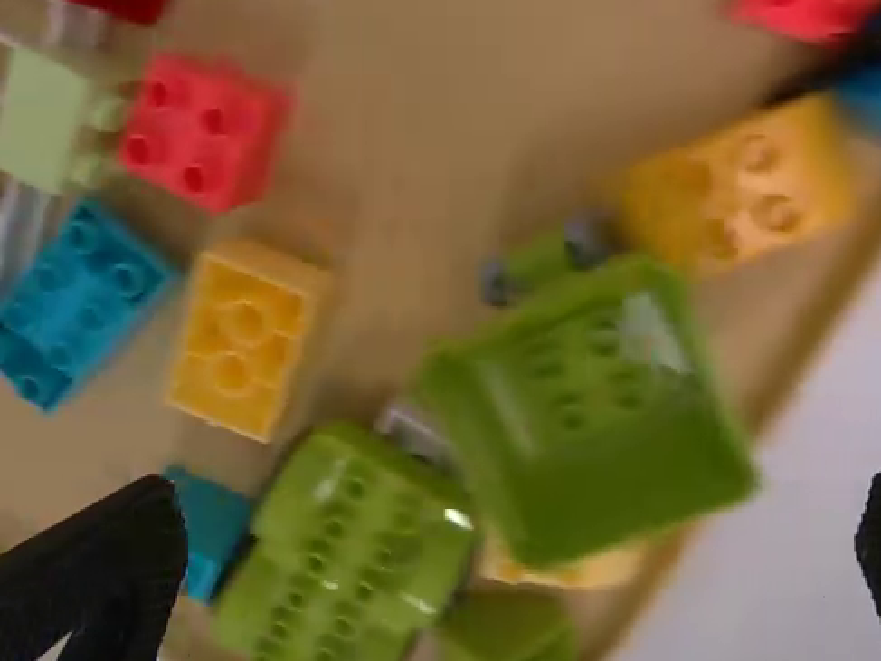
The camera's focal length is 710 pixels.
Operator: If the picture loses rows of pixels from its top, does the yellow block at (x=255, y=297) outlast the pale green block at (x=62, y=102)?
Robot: yes
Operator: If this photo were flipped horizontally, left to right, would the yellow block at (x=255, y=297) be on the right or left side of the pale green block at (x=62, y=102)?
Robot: left
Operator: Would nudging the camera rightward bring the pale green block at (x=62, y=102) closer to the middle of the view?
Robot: no
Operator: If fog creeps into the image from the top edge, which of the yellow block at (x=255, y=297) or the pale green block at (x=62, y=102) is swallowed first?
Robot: the pale green block
